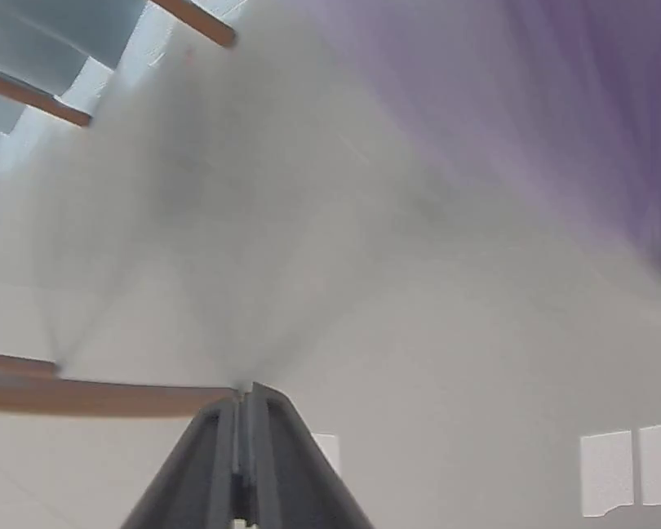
Input: I'm checking: the spot at (501, 495) further than 0.17 m from the camera? True or false?
Output: True
Input: As seen in the photo, which lies farther from the camera: the spot at (161, 429) or the spot at (352, 460)?
Output: The spot at (161, 429)
Input: Is the spot at (250, 320) at a shallower depth than the spot at (526, 331)? True or false?
Output: False
Input: Is the spot at (330, 344) more in the foreground than the spot at (10, 386)? True or false?
Output: False
Input: Straight-line distance, the spot at (10, 386) to the spot at (161, 429)? [m]
Output: 0.263 m
